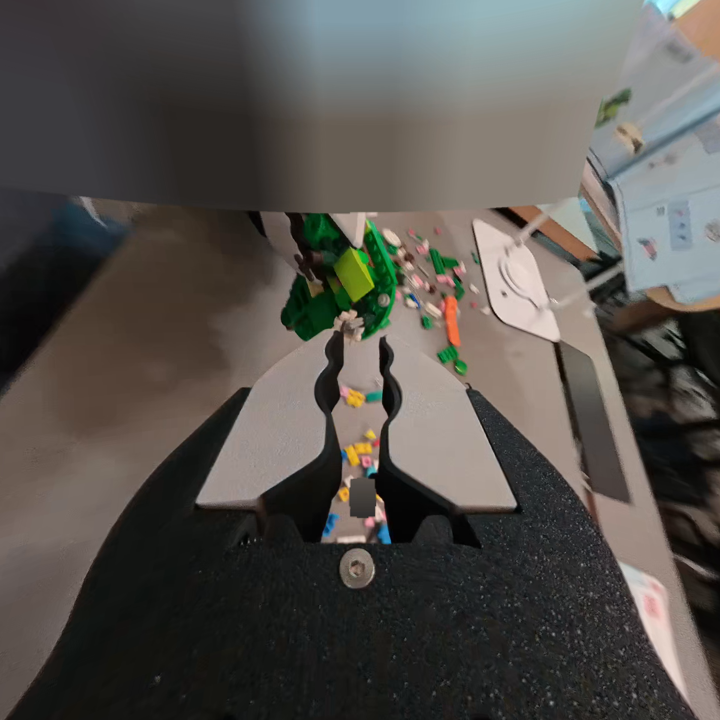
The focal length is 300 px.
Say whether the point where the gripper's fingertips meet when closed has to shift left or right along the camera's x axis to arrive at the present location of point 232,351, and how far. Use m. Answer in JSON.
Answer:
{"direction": "left", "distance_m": 0.110}

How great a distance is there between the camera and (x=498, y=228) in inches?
23.81

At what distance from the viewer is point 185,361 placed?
23.9cm

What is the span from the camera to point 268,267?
1.017 feet

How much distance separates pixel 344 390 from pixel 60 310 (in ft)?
1.060

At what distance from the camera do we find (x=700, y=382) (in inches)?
115.50

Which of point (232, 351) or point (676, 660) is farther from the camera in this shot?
point (676, 660)

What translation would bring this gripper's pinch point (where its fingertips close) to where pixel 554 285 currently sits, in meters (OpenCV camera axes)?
(0.399, -0.144, 0.478)

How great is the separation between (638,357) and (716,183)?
9.343ft

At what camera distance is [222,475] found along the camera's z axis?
0.222ft

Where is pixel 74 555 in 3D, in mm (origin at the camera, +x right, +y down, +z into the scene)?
(-162, 111, 172)

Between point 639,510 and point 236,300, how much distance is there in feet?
2.025

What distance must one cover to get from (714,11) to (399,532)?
0.676m

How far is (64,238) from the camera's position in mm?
261

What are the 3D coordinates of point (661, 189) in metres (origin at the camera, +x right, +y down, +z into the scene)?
(0.348, -0.197, 0.349)

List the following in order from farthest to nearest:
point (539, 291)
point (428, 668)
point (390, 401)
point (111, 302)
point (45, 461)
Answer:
point (539, 291)
point (111, 302)
point (45, 461)
point (390, 401)
point (428, 668)

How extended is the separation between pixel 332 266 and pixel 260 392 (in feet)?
0.338

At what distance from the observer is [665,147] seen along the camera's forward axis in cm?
35.7

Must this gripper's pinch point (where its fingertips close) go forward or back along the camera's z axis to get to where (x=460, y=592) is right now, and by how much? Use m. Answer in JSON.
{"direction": "back", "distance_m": 0.096}

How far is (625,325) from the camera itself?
2.427 metres

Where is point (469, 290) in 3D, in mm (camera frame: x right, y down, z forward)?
(171, -109, 470)

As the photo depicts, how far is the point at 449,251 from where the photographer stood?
486 mm

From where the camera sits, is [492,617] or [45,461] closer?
[492,617]

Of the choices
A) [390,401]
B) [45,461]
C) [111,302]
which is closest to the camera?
[390,401]

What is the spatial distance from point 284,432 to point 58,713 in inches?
2.00

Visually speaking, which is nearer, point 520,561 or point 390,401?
point 520,561

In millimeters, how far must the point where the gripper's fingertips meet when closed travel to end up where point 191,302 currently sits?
190
